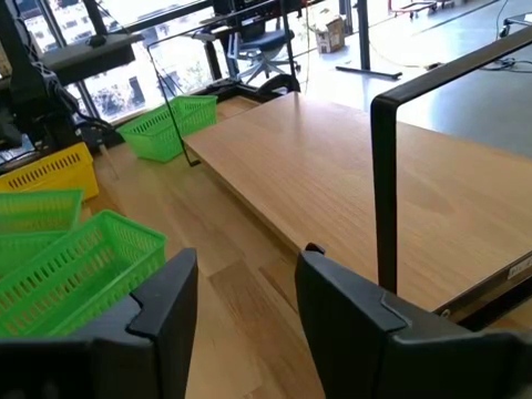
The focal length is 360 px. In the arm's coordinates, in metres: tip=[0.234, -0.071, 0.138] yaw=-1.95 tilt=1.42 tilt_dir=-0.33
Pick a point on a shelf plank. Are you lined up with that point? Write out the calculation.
Shelf plank: pixel (341, 166)
Going straight down, the gripper lands: below the image
Gap right in the image ≈ 0.088 m
Gap up in the image ≈ 0.232 m
Image right, in the arm's axes = (cos(yaw), sin(yaw)) = (cos(-1.95), sin(-1.95)) = (-0.370, -0.929)
Image up, in the arm's axes = (-sin(yaw), cos(yaw)) = (0.929, -0.370)
Move = gap right * image right + gap up * image up = 0.088 * (-0.370, -0.929) + 0.232 * (0.929, -0.370) = (0.183, -0.168) m
New position = tip + move = (0.234, -0.071) + (0.183, -0.168) = (0.417, -0.239) m
Distance to move = sqrt(0.183^2 + (-0.168)^2) = 0.248 m
Lined up (within 0.02 m)? 0.248 >= 0.02, so no
